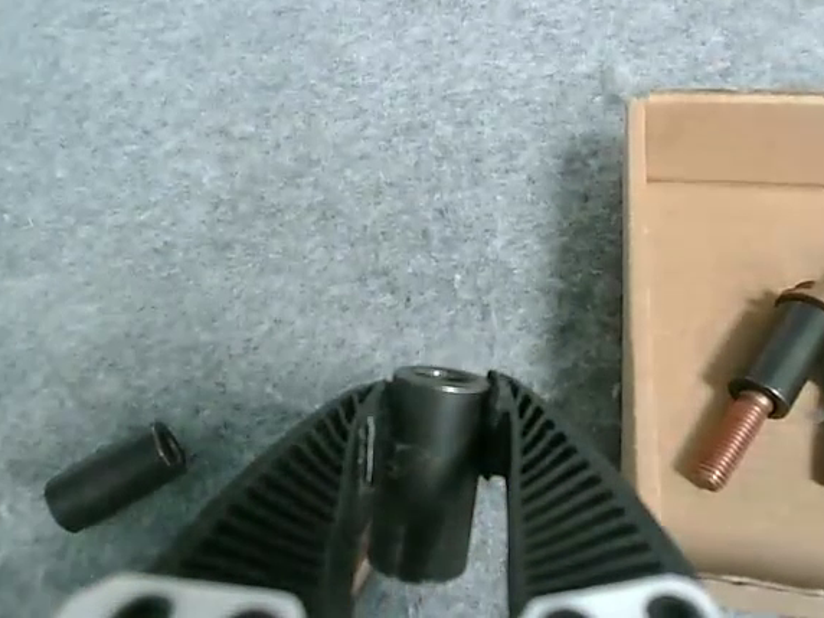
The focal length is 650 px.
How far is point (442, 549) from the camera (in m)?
0.119
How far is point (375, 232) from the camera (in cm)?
24.7
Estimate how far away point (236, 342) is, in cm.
22.3
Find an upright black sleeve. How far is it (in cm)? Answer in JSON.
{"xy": [424, 489], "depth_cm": 11.7}
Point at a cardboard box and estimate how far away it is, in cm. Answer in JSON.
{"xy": [741, 143], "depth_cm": 23.2}
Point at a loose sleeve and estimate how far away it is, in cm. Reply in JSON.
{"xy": [115, 477], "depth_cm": 18.6}
